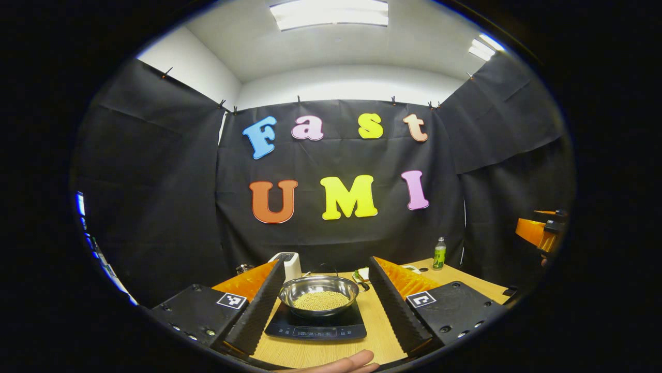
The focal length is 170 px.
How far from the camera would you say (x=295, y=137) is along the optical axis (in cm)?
107.9

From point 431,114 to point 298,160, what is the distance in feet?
3.876

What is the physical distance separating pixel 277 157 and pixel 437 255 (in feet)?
3.784

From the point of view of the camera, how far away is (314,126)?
1100 mm

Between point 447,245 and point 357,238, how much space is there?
0.634 m

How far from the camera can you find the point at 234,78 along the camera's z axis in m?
1.642

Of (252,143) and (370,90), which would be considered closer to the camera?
(252,143)

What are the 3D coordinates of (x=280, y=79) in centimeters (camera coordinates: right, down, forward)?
(-70.5, -178.1, 180.2)

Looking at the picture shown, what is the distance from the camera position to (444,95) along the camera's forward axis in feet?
4.348

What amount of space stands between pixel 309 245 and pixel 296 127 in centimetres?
89.6

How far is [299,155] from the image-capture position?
106.1 centimetres

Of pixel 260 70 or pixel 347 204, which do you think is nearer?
pixel 347 204

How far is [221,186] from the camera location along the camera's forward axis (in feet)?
3.095

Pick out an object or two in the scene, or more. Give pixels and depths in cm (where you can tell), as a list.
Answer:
- green bottle (438, 254): 62.8 cm
- white toaster (290, 264): 61.0 cm
- induction cooktop (316, 327)
- pot (319, 294): 50.4 cm

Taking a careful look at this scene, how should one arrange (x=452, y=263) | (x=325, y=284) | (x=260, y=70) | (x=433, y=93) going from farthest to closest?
(x=260, y=70)
(x=433, y=93)
(x=452, y=263)
(x=325, y=284)

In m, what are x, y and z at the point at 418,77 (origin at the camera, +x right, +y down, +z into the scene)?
(1.208, -1.709, 1.486)

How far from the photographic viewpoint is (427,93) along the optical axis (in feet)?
4.505

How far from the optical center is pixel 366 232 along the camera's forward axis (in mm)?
945
